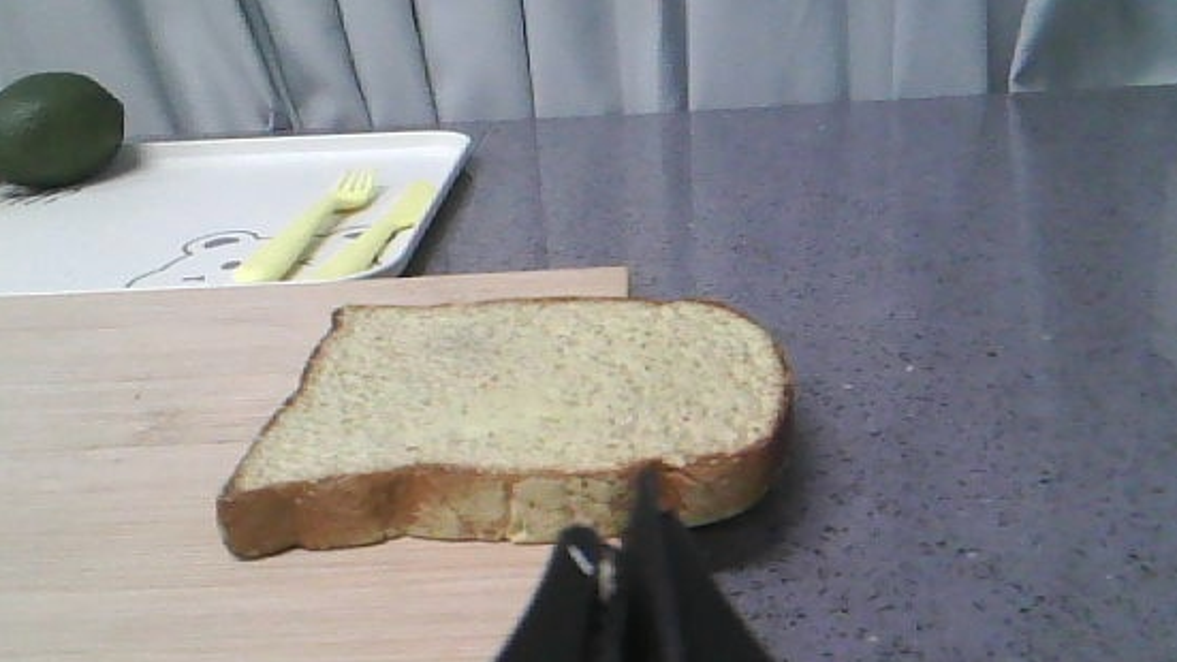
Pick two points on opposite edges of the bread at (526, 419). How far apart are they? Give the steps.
Real span ≈ 14.0 cm
Endpoints: (259, 433), (788, 406)
Apparent span = sqrt((788 - 259)^2 + (433 - 406)^2) = 530 px
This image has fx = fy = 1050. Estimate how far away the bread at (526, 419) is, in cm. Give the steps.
Distance from the camera = focal length * real span / apparent span = 1050 * 14.0 / 530 = 27.7 cm
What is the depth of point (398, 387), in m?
0.30
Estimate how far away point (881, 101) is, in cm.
74.8
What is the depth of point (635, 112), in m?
0.77
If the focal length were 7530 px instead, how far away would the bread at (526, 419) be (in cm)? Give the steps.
Distance from the camera = focal length * real span / apparent span = 7530 * 14.0 / 530 = 198.9 cm
